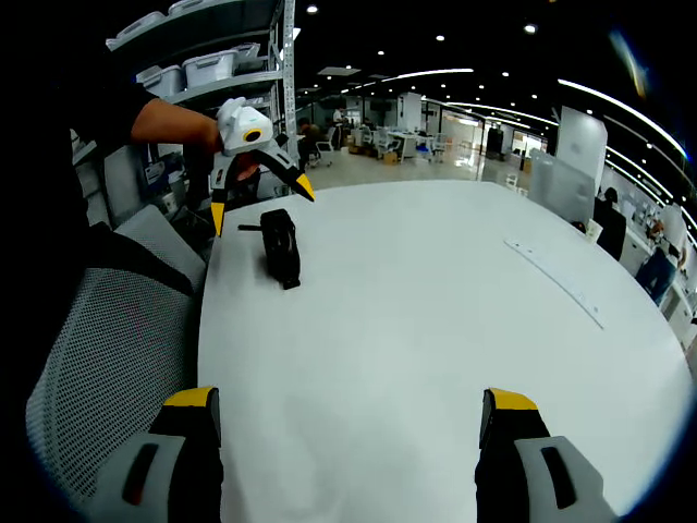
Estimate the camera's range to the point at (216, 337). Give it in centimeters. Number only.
23.5
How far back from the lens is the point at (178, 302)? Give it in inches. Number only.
10.3
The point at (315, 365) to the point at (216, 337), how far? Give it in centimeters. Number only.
12.8
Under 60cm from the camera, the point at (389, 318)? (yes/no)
Yes.
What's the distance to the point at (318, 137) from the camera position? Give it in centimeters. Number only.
398.1
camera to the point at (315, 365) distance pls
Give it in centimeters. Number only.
21.4
